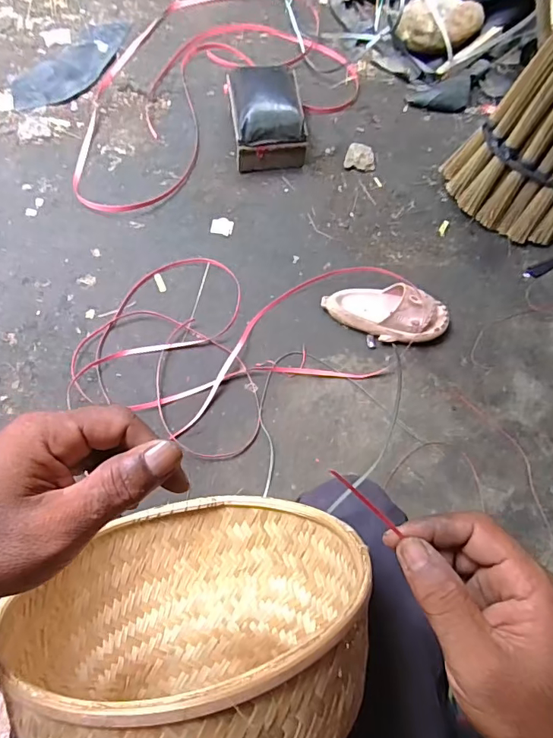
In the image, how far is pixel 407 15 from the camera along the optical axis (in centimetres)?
135.2

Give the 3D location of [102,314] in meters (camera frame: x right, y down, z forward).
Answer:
(-0.394, -0.118, 1.047)

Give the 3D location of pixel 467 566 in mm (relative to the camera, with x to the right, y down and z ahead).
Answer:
(107, 113, 261)

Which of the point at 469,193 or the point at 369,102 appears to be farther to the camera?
the point at 369,102

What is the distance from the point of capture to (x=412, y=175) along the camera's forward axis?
127.1cm

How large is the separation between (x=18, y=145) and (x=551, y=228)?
131.9 cm

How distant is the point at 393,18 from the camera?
53.99 inches

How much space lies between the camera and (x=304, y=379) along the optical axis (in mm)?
1020

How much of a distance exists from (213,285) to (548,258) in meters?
0.76

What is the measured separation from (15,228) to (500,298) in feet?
3.78

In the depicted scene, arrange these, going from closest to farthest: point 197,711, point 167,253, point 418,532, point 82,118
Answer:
point 197,711 → point 418,532 → point 167,253 → point 82,118

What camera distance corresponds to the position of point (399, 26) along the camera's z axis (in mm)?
1371

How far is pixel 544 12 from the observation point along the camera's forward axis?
3.884ft

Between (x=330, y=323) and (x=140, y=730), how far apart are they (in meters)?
0.92

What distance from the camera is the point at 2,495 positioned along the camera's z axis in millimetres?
200

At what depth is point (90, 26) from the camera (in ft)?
4.76

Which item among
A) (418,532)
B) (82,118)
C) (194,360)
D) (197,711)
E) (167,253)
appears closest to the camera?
(197,711)

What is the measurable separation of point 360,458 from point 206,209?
715 mm

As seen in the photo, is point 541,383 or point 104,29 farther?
point 104,29

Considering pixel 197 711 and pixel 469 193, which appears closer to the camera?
pixel 197 711

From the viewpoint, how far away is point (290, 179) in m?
1.23

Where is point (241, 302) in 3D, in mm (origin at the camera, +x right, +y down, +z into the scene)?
(-83, -145, 1071)

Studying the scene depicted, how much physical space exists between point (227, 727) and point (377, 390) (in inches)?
33.34
